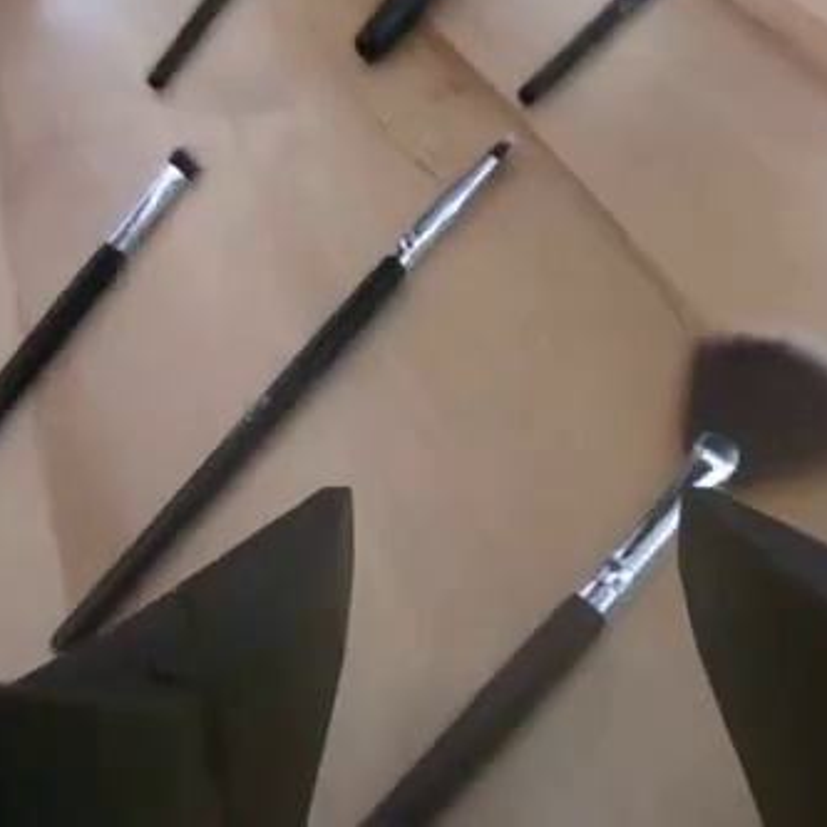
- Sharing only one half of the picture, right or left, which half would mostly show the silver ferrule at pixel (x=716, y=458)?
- right
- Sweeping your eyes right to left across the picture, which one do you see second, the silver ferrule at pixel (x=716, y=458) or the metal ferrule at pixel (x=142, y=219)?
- the metal ferrule
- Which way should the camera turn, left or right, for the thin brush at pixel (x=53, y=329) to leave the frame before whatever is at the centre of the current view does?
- right
